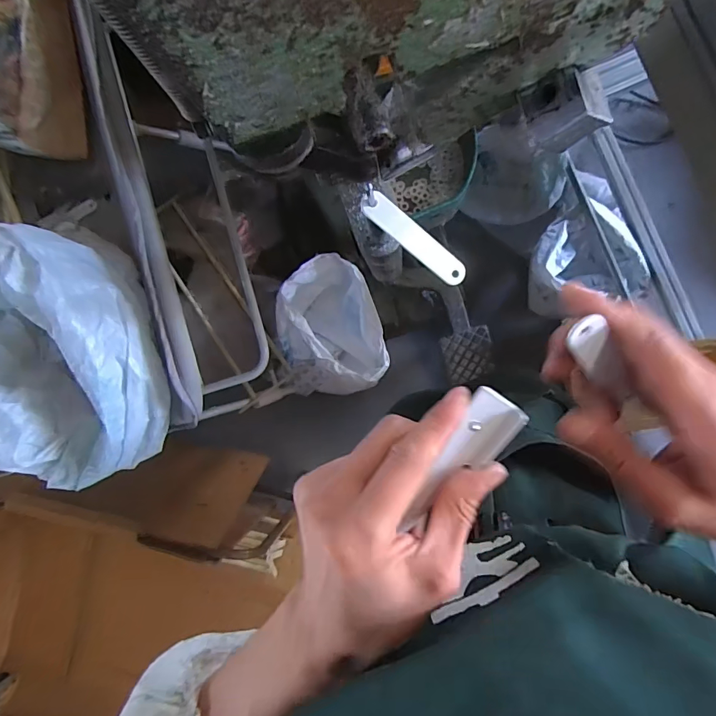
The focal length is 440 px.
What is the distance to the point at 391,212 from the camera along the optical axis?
299 mm

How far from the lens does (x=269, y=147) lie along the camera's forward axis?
0.478 feet

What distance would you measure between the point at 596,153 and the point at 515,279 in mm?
415

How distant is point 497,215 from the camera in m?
1.31

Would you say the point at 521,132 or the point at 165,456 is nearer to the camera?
the point at 165,456

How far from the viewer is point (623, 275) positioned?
3.829 feet

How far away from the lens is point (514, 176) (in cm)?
124.6

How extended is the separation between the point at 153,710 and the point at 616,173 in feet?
4.49

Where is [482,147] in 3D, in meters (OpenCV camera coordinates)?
(0.355, -0.600, 1.264)

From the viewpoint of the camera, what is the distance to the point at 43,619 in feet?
4.09

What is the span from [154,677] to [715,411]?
359mm

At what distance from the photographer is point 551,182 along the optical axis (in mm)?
1186

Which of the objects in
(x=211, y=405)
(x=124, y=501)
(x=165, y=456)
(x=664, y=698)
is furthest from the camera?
(x=211, y=405)

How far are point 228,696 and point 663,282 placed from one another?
127.2 centimetres

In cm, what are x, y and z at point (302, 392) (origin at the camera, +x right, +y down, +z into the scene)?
(-15.2, 9.3, 120.7)

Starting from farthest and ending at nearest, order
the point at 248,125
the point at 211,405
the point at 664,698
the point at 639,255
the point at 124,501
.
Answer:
the point at 639,255 > the point at 211,405 > the point at 124,501 > the point at 664,698 > the point at 248,125

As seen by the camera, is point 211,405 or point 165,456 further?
point 211,405

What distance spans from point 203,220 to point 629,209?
1.14m

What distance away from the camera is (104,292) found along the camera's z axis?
0.48m

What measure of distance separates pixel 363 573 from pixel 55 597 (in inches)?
59.34

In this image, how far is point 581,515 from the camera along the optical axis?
334mm

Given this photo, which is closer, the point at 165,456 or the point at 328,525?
the point at 328,525

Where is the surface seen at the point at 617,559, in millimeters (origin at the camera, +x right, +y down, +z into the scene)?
(156, 121, 267)
